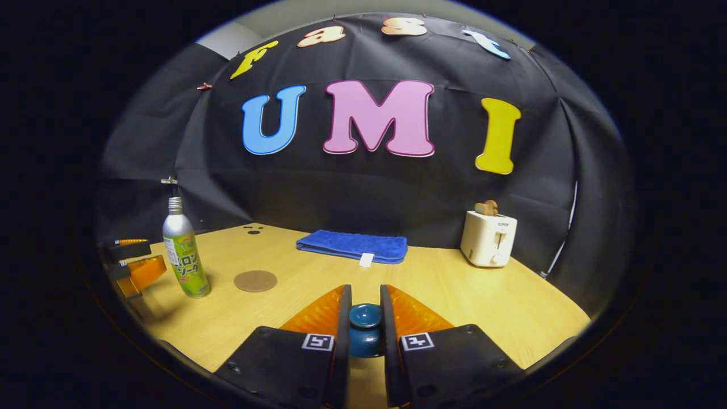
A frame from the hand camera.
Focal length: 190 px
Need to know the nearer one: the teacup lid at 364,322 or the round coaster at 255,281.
The teacup lid.
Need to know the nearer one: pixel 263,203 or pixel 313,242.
Pixel 313,242.
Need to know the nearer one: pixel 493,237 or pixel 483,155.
Pixel 493,237.
